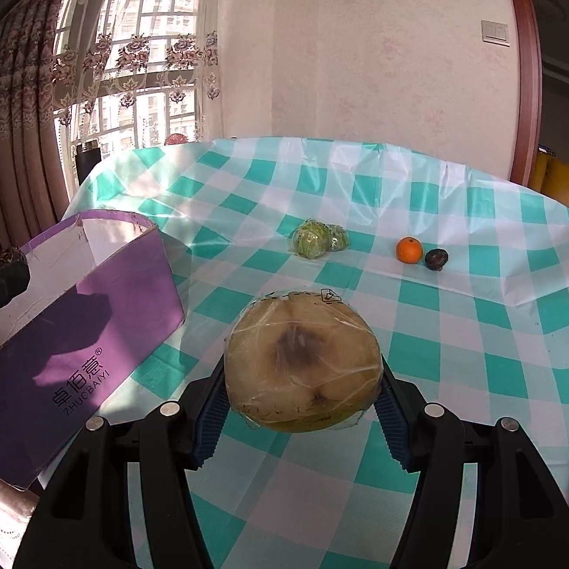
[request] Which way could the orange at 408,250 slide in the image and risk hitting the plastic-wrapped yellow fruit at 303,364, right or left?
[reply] left
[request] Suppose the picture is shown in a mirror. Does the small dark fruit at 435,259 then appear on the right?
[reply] no
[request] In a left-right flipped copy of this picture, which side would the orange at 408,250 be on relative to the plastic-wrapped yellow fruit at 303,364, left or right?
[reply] left
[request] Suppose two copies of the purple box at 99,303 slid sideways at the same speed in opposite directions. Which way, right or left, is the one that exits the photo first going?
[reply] left
